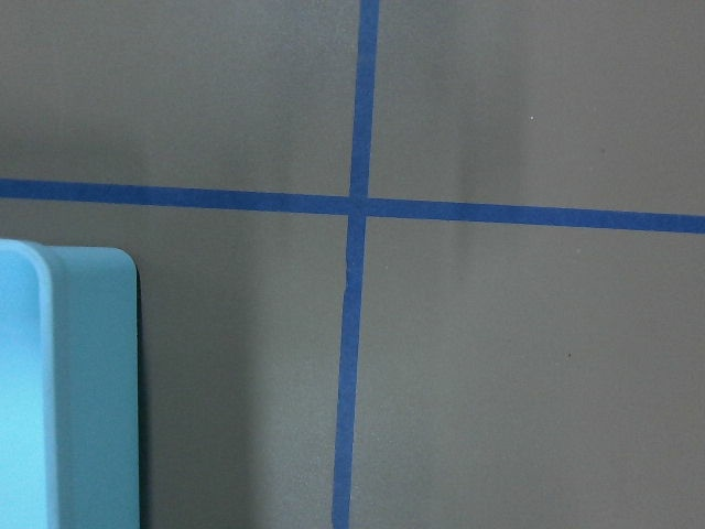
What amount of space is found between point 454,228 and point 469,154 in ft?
0.14

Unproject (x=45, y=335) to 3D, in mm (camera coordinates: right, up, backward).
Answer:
(-106, -25, -175)

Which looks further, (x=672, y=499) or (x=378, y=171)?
(x=672, y=499)

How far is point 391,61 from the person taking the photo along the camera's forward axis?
27.6 centimetres

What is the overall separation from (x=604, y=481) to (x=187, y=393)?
25.0 cm

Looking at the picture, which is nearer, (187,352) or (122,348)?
(122,348)

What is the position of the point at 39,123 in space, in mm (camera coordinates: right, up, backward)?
(-167, 74, -270)

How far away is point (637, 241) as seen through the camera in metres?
0.29

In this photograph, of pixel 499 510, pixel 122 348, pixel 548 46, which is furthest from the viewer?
pixel 499 510

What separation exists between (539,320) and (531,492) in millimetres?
103

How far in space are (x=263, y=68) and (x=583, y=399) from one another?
0.857 feet

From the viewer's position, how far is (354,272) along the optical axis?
285mm

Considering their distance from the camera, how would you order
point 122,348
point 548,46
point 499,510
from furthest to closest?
point 499,510 → point 548,46 → point 122,348

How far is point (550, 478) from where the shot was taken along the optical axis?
0.30 meters

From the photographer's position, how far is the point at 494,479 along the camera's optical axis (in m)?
0.30

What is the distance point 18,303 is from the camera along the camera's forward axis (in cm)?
27.4

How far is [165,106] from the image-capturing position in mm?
273

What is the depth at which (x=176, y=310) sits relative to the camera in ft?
0.93

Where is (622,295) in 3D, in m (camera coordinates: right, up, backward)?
(0.156, -0.019, -0.294)

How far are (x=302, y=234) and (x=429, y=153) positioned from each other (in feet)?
0.27

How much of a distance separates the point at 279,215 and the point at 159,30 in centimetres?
11.6

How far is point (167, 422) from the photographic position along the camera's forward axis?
0.29 m
